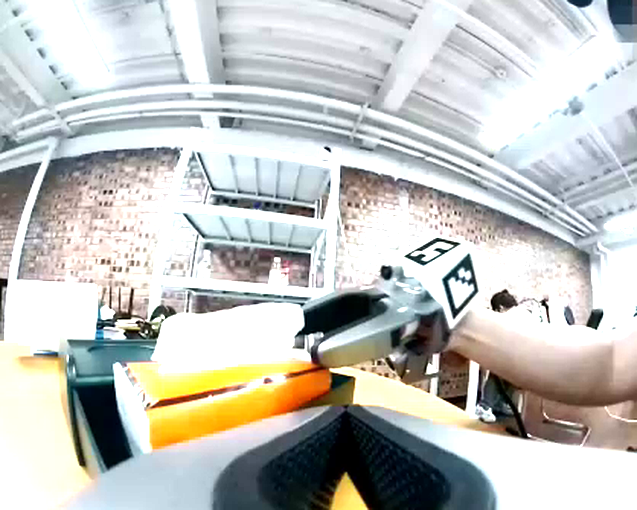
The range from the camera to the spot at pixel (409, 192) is 7.6 feet.
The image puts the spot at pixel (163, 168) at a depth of 6.4 feet.
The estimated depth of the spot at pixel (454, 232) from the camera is 7.6 feet.
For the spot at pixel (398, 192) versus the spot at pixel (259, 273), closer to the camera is the spot at pixel (259, 273).
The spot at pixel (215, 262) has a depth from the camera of 5.8 feet.
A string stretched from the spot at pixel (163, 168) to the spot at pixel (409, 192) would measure 7.9 feet.
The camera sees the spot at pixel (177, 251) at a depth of 5.8 feet.
